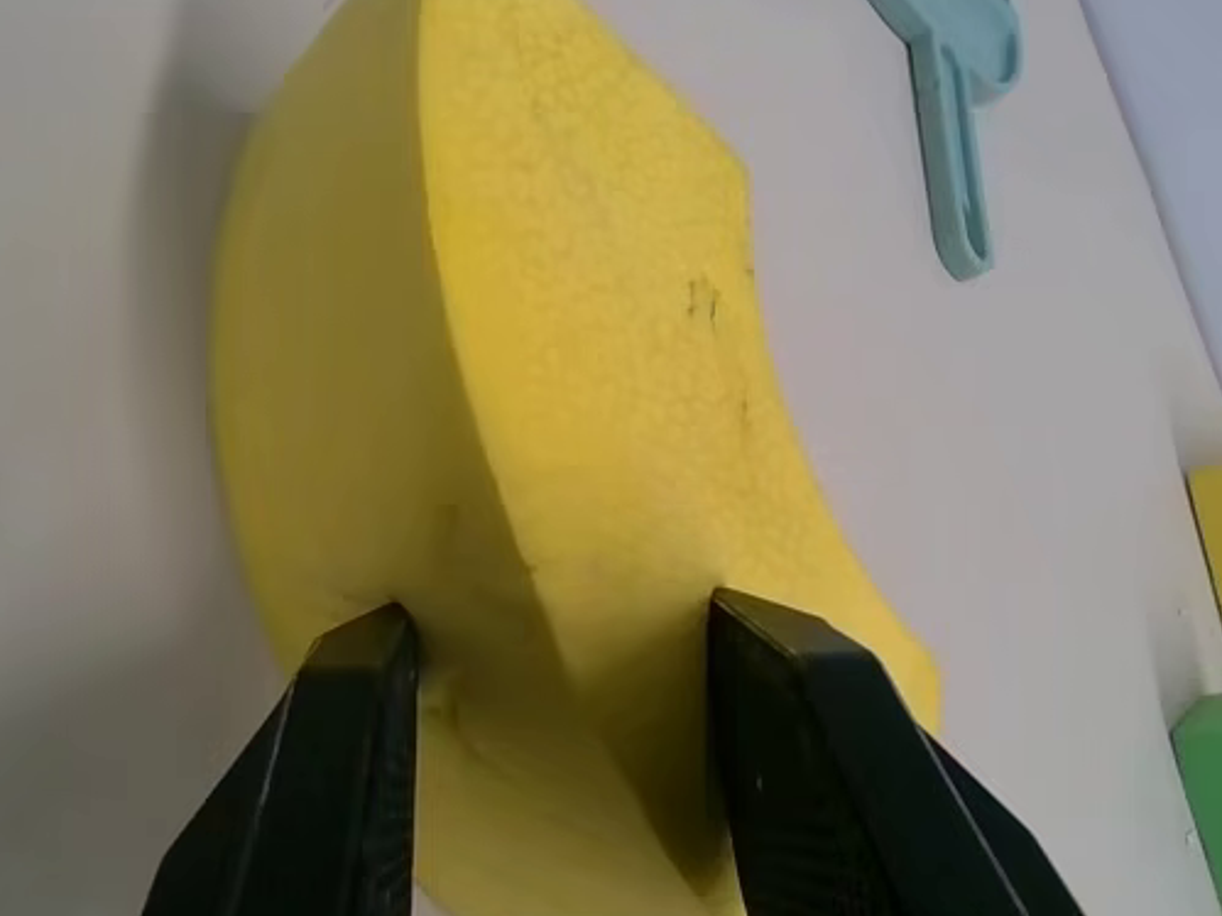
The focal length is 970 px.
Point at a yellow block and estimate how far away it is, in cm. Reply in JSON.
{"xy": [500, 415], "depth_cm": 8.1}
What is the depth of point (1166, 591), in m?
0.40
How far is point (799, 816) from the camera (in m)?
0.07
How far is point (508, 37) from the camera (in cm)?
9.6
